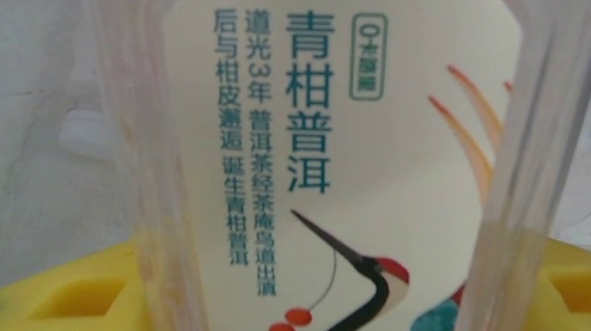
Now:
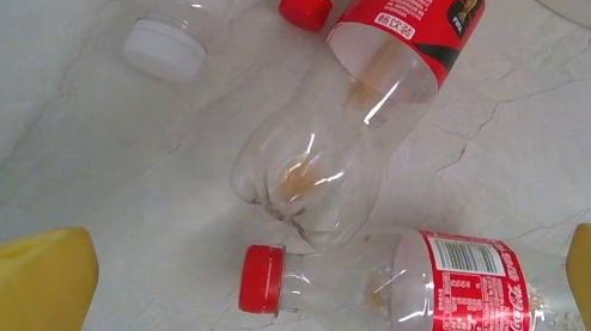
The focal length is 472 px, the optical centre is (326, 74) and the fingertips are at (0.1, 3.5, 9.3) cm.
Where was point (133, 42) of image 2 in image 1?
[67, 132]
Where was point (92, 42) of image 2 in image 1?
[33, 139]
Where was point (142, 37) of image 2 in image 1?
[75, 126]
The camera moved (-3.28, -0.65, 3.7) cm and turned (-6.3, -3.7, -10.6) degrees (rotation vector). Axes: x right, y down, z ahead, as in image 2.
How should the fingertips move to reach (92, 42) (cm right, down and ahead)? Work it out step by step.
Match in image 1: (33, 139)
Lens distortion: small, but the shift is too small to rely on once the turn is undone
Estimated depth: about 28.0 cm
Right of the camera = (x - centre x) * depth / focal length = (92 - 326) * 28.0 / 472 = -13.9 cm
Down from the camera = (y - centre y) * depth / focal length = (42 - 74) * 28.0 / 472 = -1.9 cm
From the fingertips = (right, down, depth) - fingertips = (-13.9, -1.9, 28.0) - (0.1, 3.5, 9.3) = (-14.0, -5.4, 18.7) cm
Is that point where the fingertips would close? no
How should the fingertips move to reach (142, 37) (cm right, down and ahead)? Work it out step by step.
Match in image 1: (75, 126)
Lens distortion: small, but the shift is too small to rely on once the turn is undone
Estimated depth: about 23.4 cm
Right of the camera = (x - centre x) * depth / focal length = (142 - 326) * 23.4 / 472 = -9.1 cm
Down from the camera = (y - centre y) * depth / focal length = (37 - 74) * 23.4 / 472 = -1.8 cm
From the fingertips = (right, down, depth) - fingertips = (-9.1, -1.8, 23.4) - (0.1, 3.5, 9.3) = (-9.2, -5.3, 14.1) cm
Is that point where the fingertips would close? no
